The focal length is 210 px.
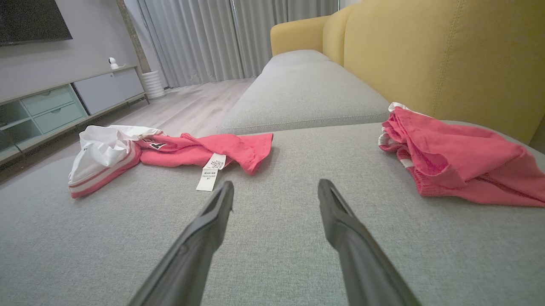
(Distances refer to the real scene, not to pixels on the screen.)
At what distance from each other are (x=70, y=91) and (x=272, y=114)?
7.371 feet

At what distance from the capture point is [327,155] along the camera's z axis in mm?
321

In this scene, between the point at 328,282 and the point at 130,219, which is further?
the point at 130,219

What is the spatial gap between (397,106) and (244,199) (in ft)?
0.803

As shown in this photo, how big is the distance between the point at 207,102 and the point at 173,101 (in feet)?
2.166

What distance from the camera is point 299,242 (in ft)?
0.660

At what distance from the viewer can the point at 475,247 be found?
17.4 centimetres

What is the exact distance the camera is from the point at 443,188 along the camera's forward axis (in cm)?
20.9

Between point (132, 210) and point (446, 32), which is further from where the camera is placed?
point (446, 32)

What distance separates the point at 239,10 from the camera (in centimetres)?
309.7

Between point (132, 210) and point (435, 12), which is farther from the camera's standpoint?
point (435, 12)

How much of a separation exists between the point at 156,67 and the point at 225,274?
4.206 meters

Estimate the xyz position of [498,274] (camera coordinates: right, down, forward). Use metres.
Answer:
(0.177, 0.082, 0.154)

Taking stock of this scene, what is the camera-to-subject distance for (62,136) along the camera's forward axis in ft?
6.592

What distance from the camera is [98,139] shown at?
1.147ft

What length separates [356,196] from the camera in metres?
0.240

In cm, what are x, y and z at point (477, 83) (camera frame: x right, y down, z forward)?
(45.7, -19.3, 44.5)
